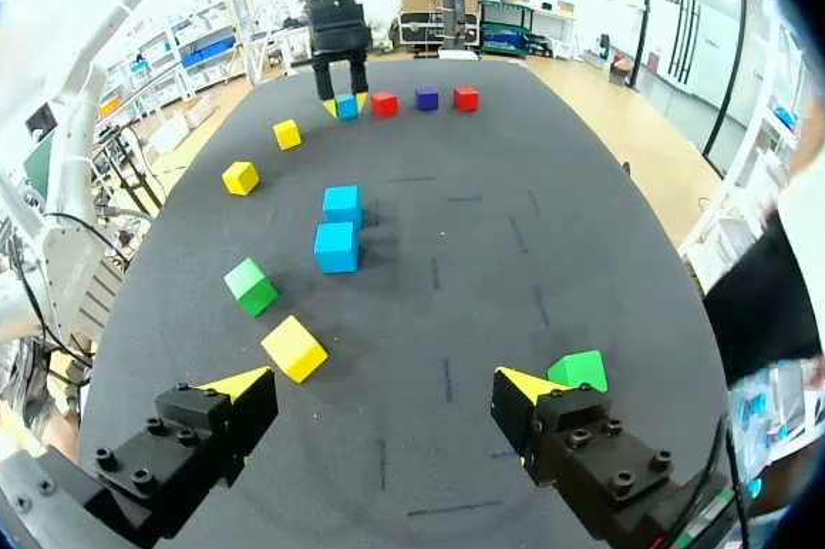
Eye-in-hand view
Suppose two grippers wait at opposite side edges of the image. Which one, right or left, has the longer reach to the green cube @ (251, 288)? right
Suppose the red cube @ (465, 96) is pushed on its right side, camera view. Does it slide toward the yellow cube @ (292, 347)? yes
If you nudge a selection box from the green cube @ (251, 288) to the red cube @ (465, 96) on this image using arrow keys, do you press right or left? right
In a Cartesian frame with y pointing up over the image, would subtracting the y of the blue cube @ (336, 238) from the y of the red cube @ (465, 96) give a negative or positive number? positive
